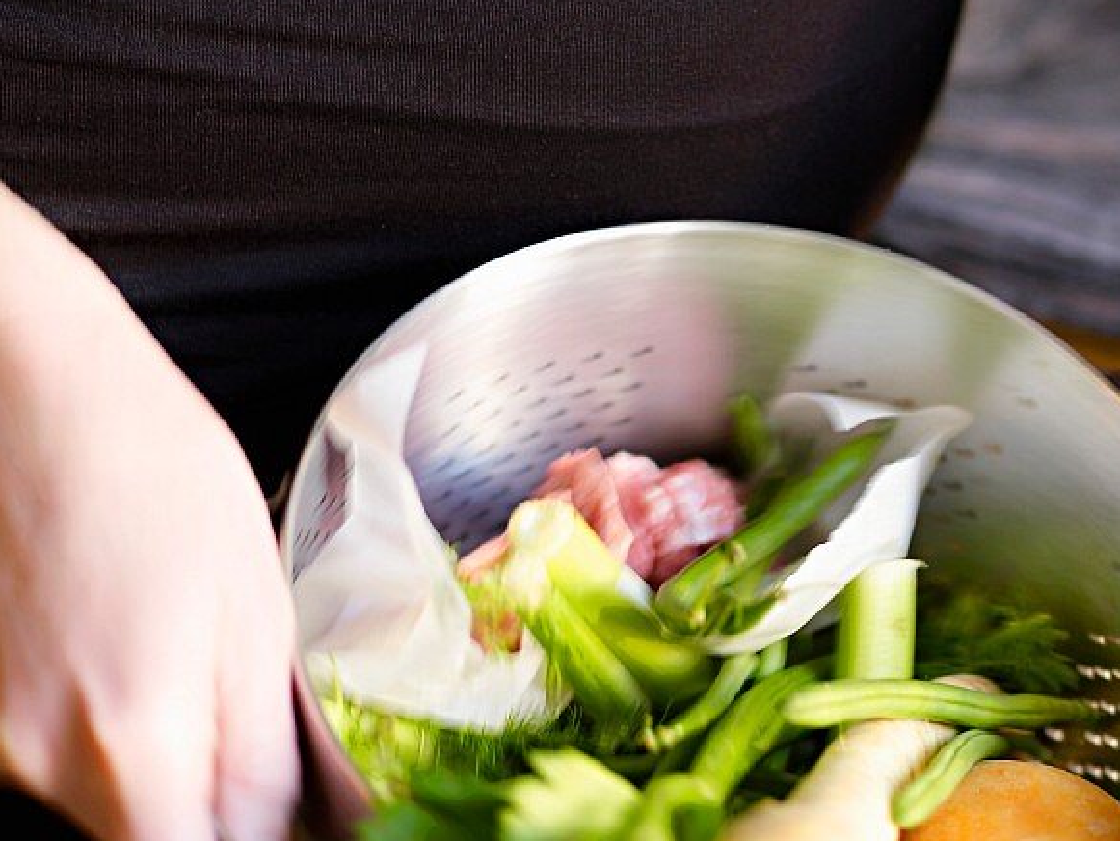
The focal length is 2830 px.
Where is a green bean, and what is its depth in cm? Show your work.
Location: (928, 706)
Endpoints: (787, 701), (1095, 710)
Apparent size = √((1095 - 787)² + (710 - 701)²) = 308 px
Real size ≈ 8.1 cm
Distance from the camera = focal length · real size / apparent size = 2830 · 8.1 / 308 = 74.4 cm
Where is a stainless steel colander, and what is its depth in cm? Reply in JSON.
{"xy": [982, 519], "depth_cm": 83.7}
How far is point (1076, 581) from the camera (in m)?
0.815
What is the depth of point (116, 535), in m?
0.694
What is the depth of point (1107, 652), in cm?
80.8
